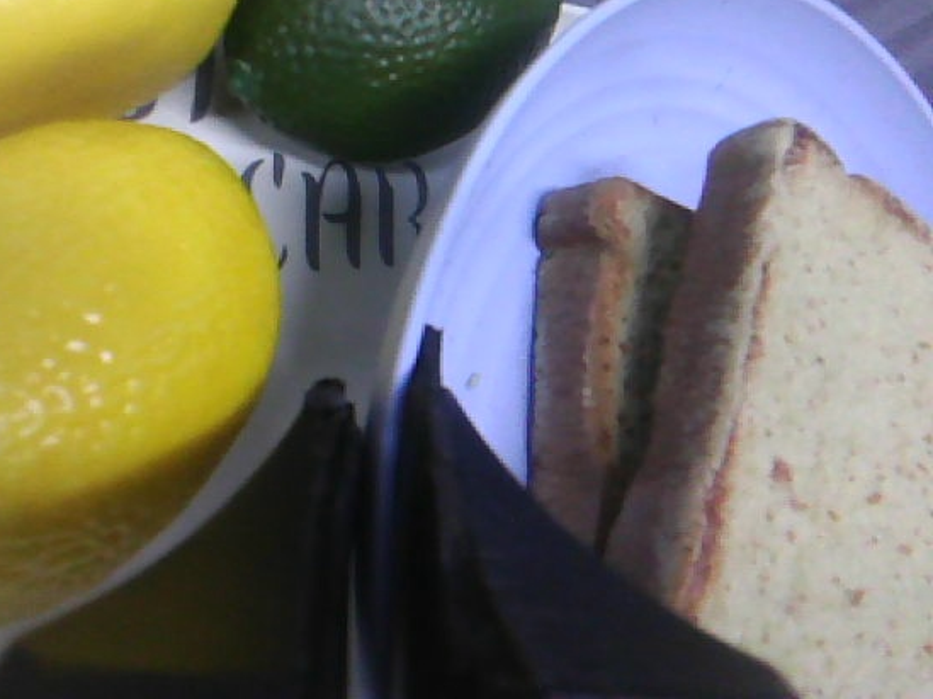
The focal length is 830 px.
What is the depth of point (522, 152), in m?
0.170
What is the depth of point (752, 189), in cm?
15.8
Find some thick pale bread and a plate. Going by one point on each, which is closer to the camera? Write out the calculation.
Thick pale bread: at (610, 238), depth ≈ 16.9 cm
Plate: at (701, 53), depth ≈ 19.0 cm
Depths: 16.9 < 19.0
Closer to the camera: thick pale bread
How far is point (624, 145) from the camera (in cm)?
19.7
